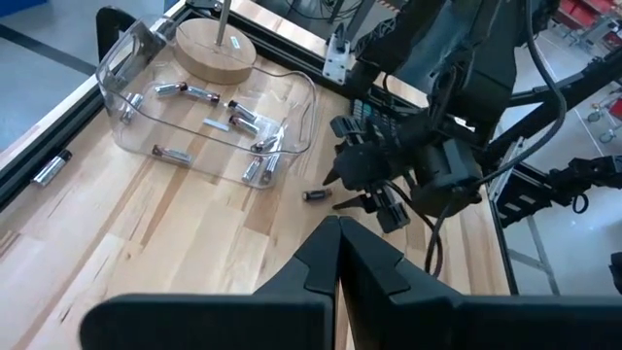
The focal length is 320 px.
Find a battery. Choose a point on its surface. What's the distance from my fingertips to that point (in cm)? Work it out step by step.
Where the fingertips would meet: pixel (342, 232), depth: about 11.0 cm
Battery: pixel (44, 176), depth: about 34.2 cm
Ahead = object depth - fingertip depth = 34.2 - 11.0 = 23.2 cm
Right of the fingertips: about -30.5 cm
Down from the fingertips: about -2.0 cm
Total distance = sqrt(ahead^2 + right^2 + down^2) = sqrt(23.2^2 + (-30.5)^2 + (-2.0)^2) = 38.4 cm
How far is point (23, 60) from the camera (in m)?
1.360
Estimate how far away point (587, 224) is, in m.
2.736
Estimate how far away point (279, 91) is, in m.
0.606
